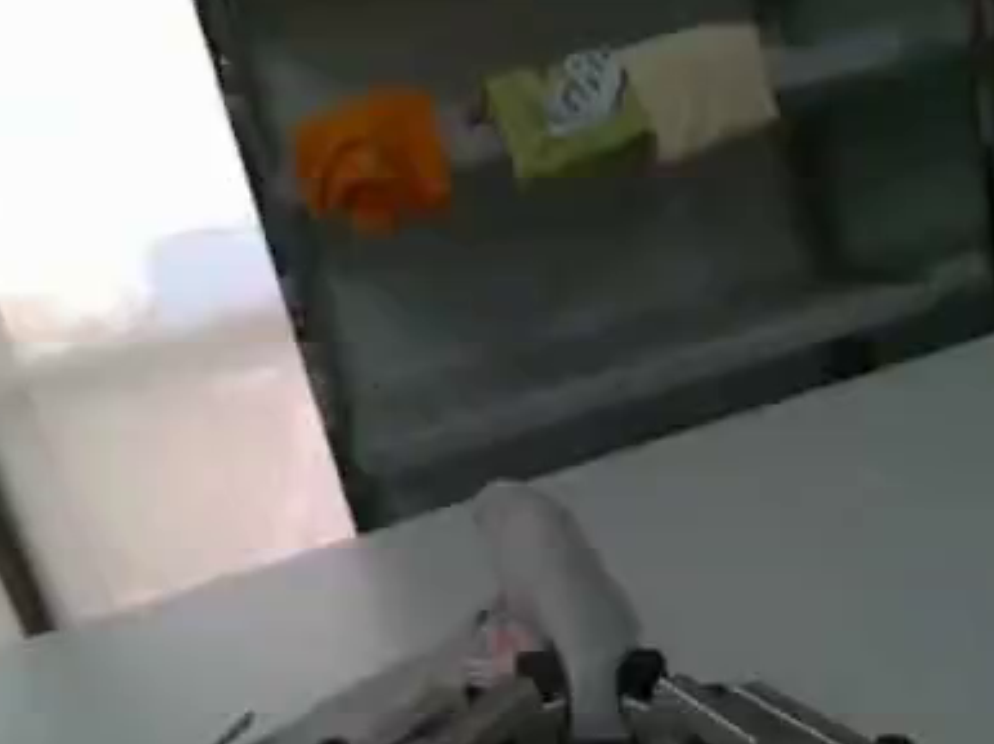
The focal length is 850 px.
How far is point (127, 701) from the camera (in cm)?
44.4
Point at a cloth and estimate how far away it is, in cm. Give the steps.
Location: (696, 70)
Opposite edges: (685, 32), (721, 140)
Size in the image = √((721 − 685)² + (140 − 32)²) = 114 px
True size ≈ 14.8 cm
Depth = focal length × true size / size in the image = 850 × 14.8 / 114 = 110.4 cm
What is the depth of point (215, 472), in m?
1.68
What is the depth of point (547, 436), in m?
1.53
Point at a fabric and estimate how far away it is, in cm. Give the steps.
Location: (565, 111)
Opposite edges: (503, 134), (635, 98)
Size in the image = √((635 − 503)² + (134 − 98)²) = 137 px
True size ≈ 18.0 cm
Depth = focal length × true size / size in the image = 850 × 18.0 / 137 = 111.7 cm
